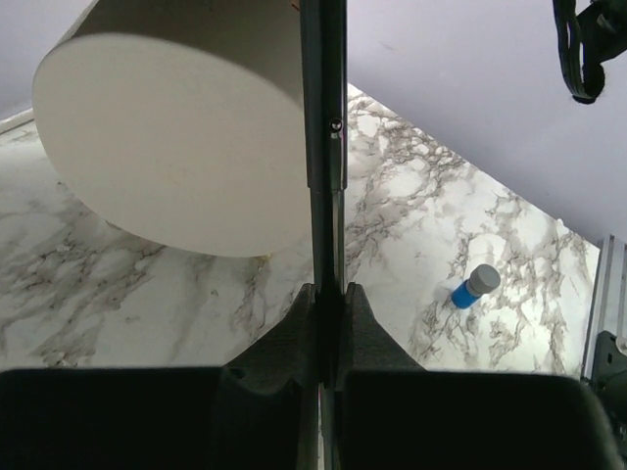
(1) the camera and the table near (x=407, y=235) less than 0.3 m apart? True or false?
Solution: False.
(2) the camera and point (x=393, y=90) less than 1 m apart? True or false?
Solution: True.
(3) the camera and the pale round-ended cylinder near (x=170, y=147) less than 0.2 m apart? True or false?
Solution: False.
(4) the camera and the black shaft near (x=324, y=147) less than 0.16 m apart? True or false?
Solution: True.
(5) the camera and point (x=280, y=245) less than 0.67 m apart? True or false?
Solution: True.
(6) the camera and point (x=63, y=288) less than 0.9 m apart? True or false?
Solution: True.
